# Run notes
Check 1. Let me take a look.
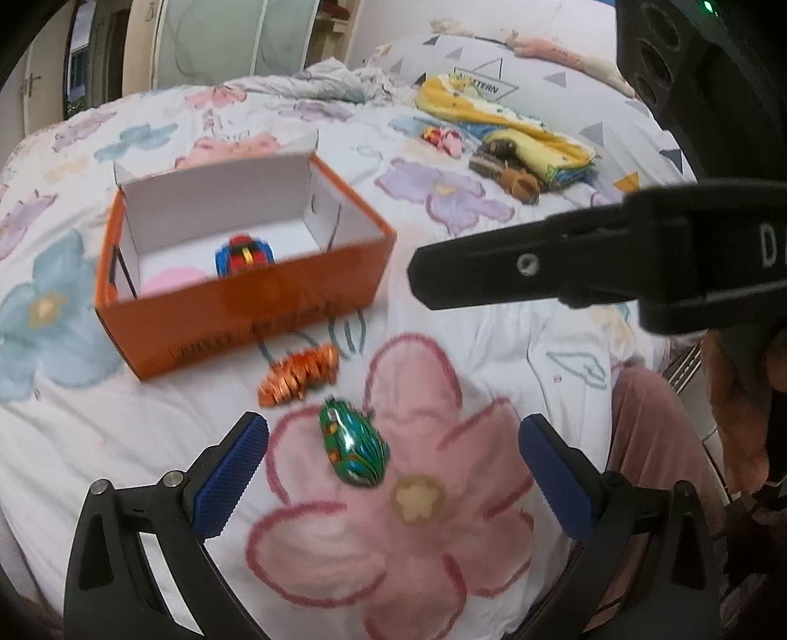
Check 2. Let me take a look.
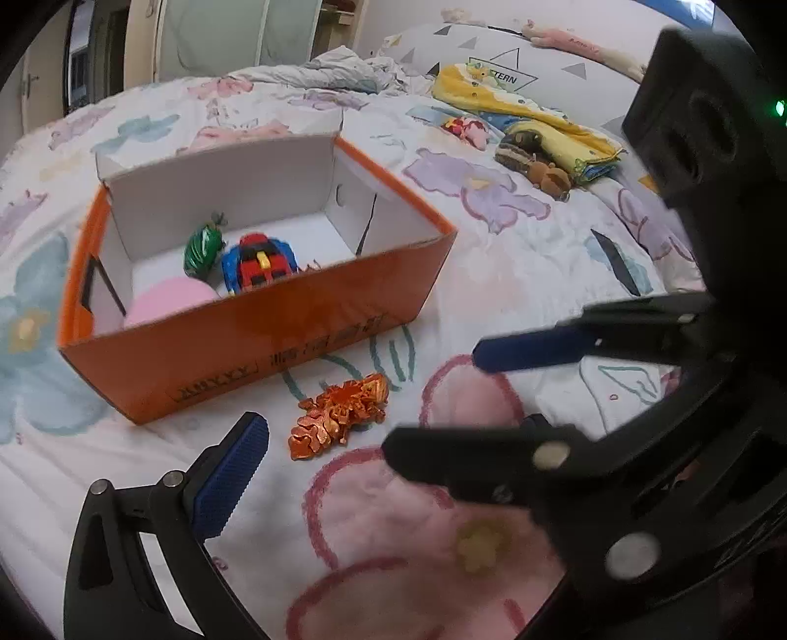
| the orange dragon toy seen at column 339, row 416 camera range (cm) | 16 |
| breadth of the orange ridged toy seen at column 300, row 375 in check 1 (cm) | 3 |
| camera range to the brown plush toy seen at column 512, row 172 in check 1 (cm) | 60 |
